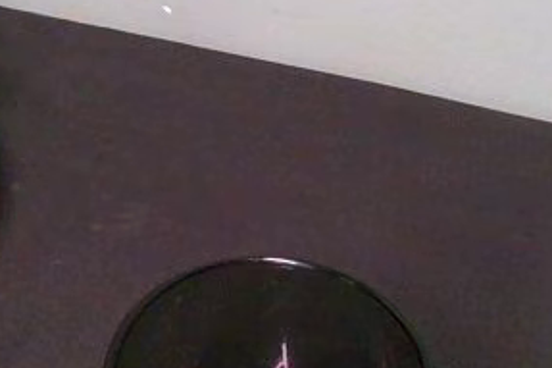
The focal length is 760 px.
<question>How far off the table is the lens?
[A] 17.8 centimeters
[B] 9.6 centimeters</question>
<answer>[A] 17.8 centimeters</answer>
